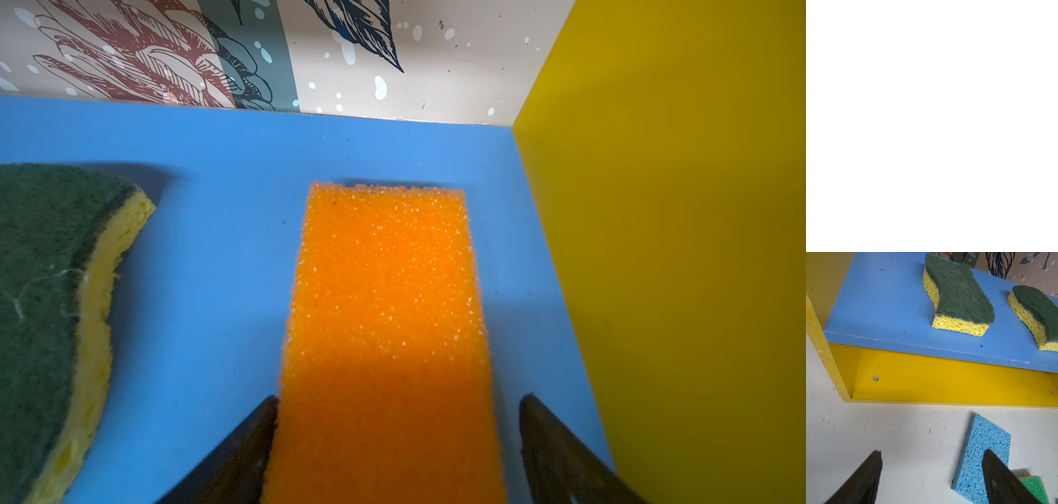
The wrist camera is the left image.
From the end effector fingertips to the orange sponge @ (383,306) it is 3 centimeters.
